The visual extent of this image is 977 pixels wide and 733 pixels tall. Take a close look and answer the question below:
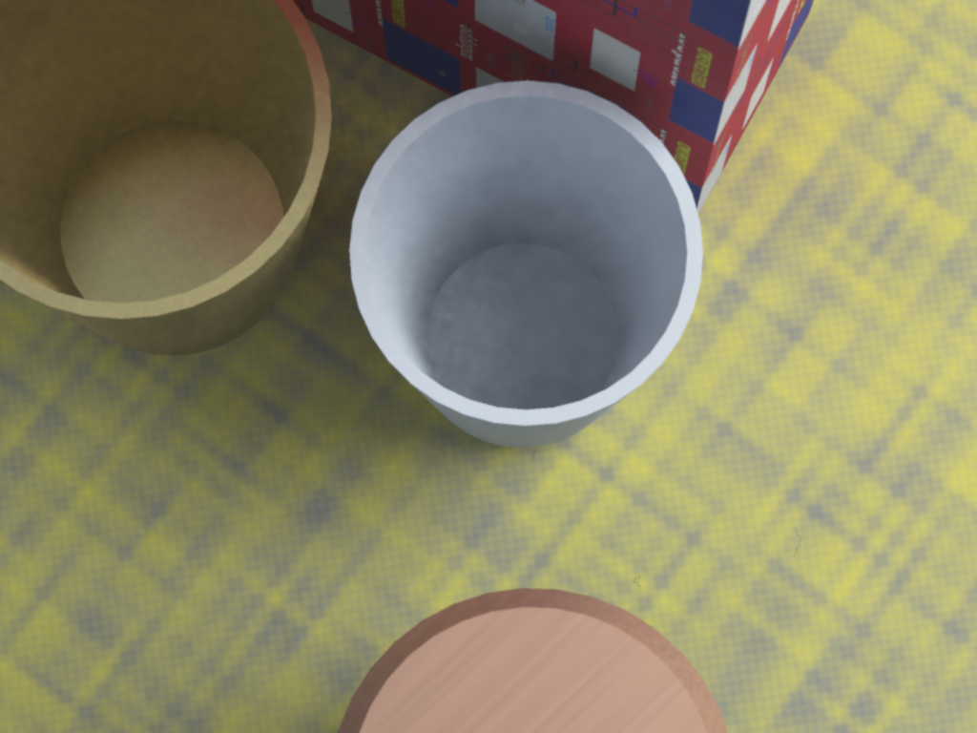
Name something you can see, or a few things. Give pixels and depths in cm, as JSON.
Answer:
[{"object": "cup", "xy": [158, 162], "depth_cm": 71.6}]

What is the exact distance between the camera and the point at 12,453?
70.8 centimetres

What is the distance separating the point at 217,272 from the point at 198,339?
33 millimetres

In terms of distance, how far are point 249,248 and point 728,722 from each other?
5.76 inches

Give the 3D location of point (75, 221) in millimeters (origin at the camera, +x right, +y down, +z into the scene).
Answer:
(-90, -32, 713)

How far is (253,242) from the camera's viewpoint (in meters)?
0.713

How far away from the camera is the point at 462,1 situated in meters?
0.648

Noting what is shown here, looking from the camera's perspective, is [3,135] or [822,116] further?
[822,116]

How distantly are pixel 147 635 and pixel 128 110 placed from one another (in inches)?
4.48

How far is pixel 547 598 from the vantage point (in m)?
0.593

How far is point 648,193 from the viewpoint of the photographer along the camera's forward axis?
0.646 m

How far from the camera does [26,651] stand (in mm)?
700

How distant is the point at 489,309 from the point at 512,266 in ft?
0.035

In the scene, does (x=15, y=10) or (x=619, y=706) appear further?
(x=15, y=10)

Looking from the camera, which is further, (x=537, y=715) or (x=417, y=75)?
(x=417, y=75)

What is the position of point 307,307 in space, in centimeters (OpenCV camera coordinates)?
(-4.0, -1.3, 71.4)

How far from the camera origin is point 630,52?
0.620 meters

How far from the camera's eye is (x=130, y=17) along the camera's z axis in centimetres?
66.5
